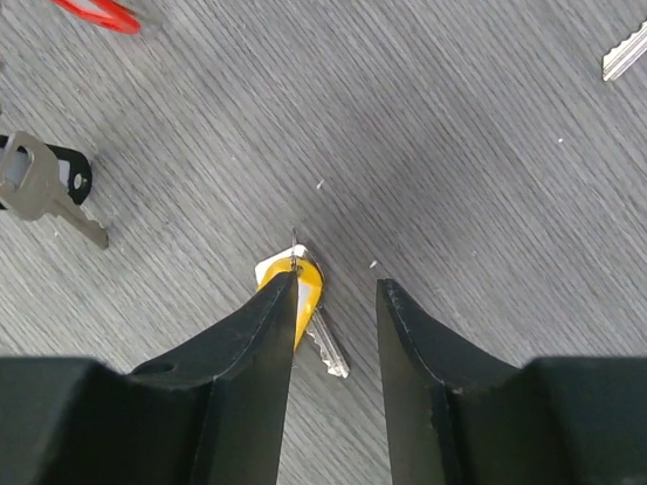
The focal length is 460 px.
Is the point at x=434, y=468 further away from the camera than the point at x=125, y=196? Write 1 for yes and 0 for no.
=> 0
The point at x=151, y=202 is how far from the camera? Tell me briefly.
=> About 6.7 inches.
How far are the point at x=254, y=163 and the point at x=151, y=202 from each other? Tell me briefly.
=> ~1.6 inches
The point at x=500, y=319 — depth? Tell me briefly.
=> Maybe 6.5 inches.
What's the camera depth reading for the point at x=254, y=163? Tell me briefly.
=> It's roughly 6.5 inches from the lens.
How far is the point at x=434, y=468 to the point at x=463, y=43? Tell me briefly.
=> It comes to 5.4 inches.
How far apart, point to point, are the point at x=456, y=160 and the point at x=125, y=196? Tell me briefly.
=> Best guess: 4.8 inches.
